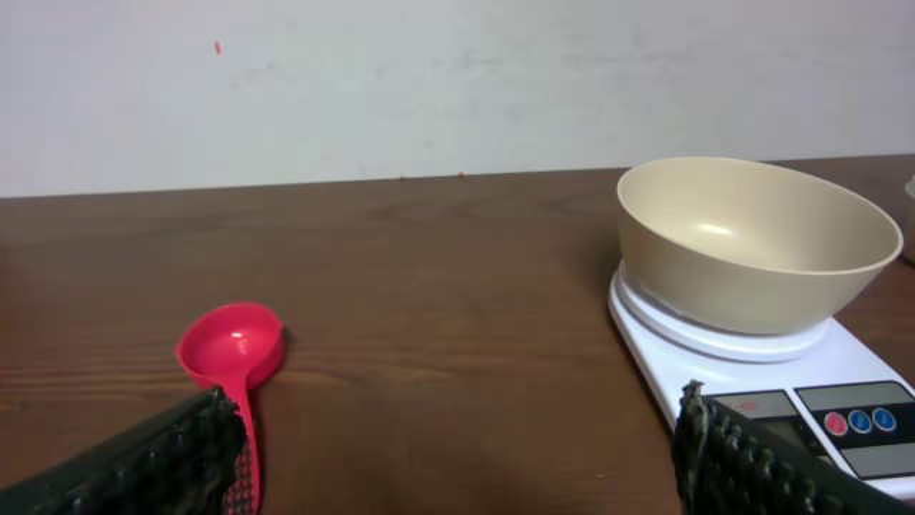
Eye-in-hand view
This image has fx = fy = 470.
Prompt: In the camera view, is neither 'the gripper is right of the red button at pixel x=837, y=427' nor 'the red button at pixel x=837, y=427 is left of the gripper' false?
[a] no [b] yes
Response: a

Prompt: In a 180-degree rotated copy of this photo, is the gripper to the left of the red button at pixel x=837, y=427?
[a] yes [b] no
Response: b

